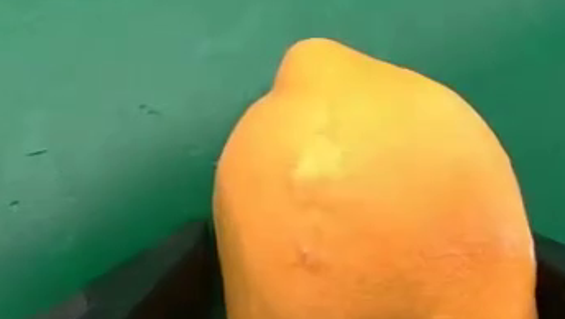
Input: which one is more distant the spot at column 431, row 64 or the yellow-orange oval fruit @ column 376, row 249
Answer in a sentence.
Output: Comparing the spot at column 431, row 64 with the yellow-orange oval fruit @ column 376, row 249, the object at greater depth is the spot at column 431, row 64.
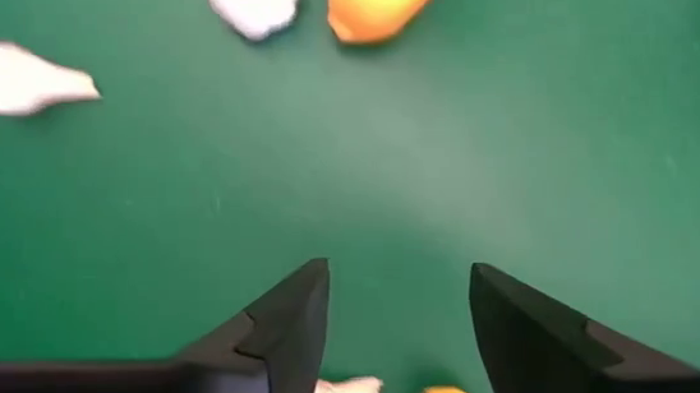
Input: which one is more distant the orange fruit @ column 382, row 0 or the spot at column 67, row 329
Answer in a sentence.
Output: Comparing the orange fruit @ column 382, row 0 with the spot at column 67, row 329, the object at greater depth is the spot at column 67, row 329.
